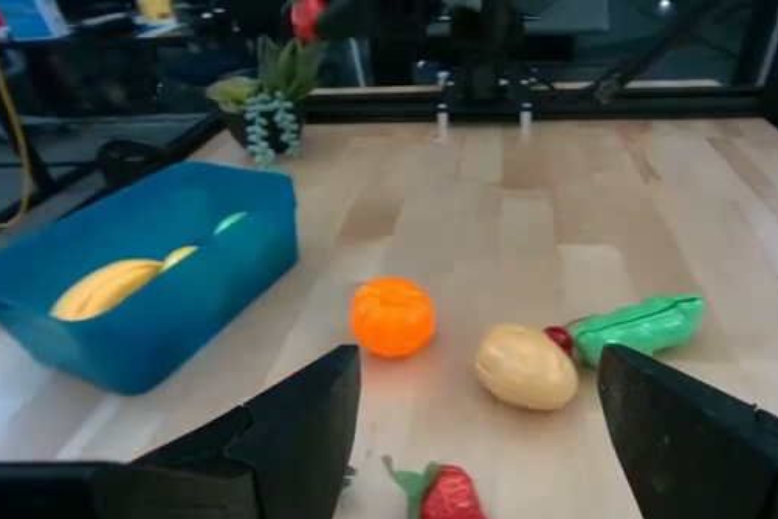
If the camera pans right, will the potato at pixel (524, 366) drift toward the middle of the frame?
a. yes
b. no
a.
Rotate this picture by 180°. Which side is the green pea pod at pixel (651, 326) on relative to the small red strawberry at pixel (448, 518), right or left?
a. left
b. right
a.
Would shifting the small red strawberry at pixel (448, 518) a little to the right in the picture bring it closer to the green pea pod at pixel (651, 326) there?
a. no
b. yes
b.
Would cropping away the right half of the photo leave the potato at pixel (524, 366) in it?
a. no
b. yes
a.
